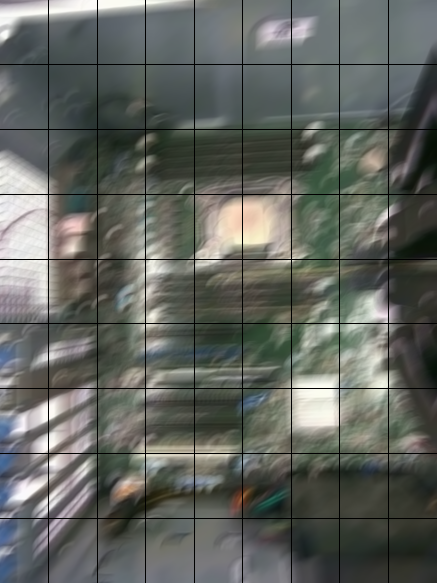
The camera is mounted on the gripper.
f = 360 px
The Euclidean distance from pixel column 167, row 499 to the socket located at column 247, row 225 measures 24.8 cm.
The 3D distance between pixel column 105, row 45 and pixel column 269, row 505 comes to 34.5 cm.
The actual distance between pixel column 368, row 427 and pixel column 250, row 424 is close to 10.1 cm.
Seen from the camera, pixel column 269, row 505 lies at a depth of 27.8 cm.
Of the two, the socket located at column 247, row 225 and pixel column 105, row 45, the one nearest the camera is pixel column 105, row 45.
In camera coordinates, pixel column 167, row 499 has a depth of 30.9 cm.
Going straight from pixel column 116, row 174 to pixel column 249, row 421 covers 25.7 cm.
